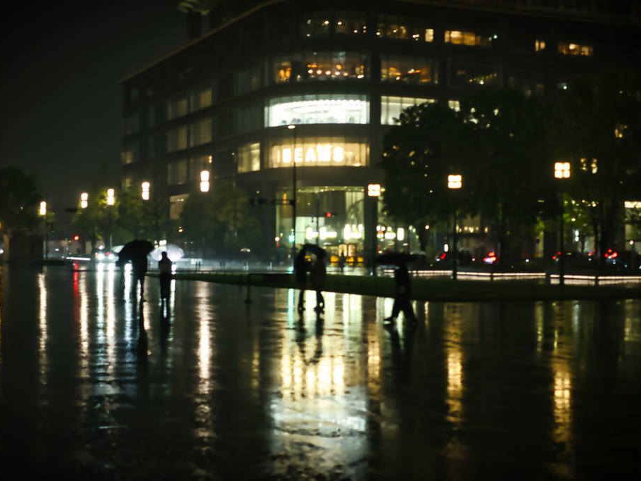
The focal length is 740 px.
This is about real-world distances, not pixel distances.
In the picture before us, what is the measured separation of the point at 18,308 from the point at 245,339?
1090 cm

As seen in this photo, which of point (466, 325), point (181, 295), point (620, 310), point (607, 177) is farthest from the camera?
point (607, 177)

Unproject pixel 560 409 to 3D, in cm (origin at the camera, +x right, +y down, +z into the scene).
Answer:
(278, 196, 865)

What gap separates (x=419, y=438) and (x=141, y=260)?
16464 millimetres

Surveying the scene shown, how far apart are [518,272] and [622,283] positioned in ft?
27.7

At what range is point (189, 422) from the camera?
7.81 metres

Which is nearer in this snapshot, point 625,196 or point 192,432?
point 192,432

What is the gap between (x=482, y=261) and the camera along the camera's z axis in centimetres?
6874

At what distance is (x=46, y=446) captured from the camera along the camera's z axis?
6.78 m

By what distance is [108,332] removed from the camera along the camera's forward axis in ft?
54.3

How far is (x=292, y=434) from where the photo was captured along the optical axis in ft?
24.0

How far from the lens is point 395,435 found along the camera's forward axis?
24.0ft

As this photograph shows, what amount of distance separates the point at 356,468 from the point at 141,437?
7.44 feet

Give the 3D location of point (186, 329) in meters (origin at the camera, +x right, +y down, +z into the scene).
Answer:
(-3.12, 2.06, 17.23)

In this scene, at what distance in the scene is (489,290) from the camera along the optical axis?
33.8 metres

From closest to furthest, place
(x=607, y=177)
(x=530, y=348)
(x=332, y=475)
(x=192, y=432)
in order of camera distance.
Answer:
1. (x=332, y=475)
2. (x=192, y=432)
3. (x=530, y=348)
4. (x=607, y=177)

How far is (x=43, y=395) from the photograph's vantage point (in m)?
9.25

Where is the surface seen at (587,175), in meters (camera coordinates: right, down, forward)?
(16.75, -4.10, 46.76)

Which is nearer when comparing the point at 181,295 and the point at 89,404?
the point at 89,404

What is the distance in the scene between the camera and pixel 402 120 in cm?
6240

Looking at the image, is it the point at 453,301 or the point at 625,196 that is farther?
the point at 625,196

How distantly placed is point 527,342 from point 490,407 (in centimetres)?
685

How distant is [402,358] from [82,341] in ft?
21.3
